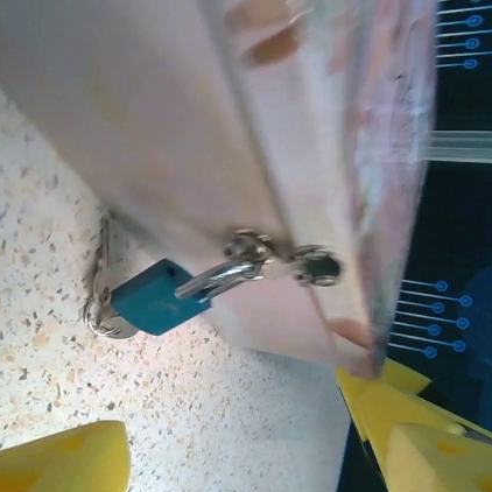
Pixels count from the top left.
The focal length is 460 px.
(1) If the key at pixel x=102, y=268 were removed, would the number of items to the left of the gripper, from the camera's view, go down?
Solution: Yes.
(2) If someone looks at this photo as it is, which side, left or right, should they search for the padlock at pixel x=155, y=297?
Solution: Left.
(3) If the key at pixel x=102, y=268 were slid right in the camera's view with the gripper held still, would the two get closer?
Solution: Yes.
